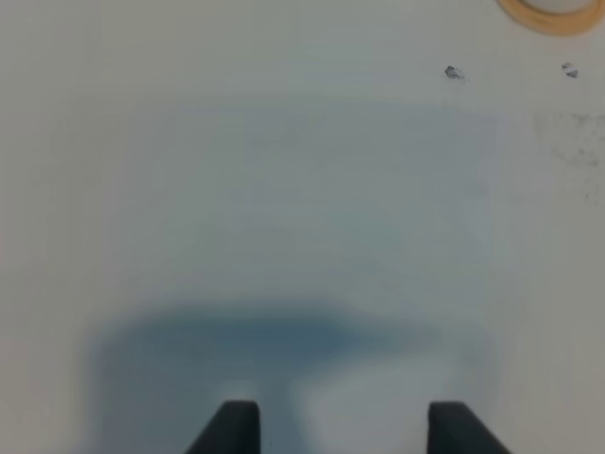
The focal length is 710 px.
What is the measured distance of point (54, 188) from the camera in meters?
0.355

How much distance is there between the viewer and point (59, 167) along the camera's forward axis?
0.360 meters

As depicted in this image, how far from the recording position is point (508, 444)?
1.002 ft

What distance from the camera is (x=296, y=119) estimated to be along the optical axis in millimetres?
384

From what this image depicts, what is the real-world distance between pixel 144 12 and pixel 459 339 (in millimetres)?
251

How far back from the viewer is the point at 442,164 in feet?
1.231

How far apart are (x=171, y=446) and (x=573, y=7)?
333 millimetres

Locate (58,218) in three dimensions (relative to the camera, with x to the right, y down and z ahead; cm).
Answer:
(-11.6, -0.4, 34.7)

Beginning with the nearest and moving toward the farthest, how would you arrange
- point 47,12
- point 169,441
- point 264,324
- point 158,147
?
point 169,441, point 264,324, point 158,147, point 47,12

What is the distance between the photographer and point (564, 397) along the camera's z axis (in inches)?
12.45

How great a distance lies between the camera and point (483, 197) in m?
0.367

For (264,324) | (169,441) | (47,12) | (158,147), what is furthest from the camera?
(47,12)

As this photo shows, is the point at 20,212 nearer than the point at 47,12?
Yes

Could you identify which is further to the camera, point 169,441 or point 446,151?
point 446,151

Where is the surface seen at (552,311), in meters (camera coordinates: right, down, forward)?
(0.120, 0.041, 0.337)

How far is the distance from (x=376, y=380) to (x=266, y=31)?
0.211m

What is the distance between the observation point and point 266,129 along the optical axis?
0.379 m

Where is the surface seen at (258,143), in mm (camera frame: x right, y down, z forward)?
(-23, -43, 375)

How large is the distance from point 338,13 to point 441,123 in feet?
0.307

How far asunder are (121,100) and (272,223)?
107 millimetres

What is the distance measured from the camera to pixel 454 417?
4.35 inches

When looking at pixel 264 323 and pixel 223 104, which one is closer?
pixel 264 323

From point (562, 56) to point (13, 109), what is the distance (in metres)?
0.305
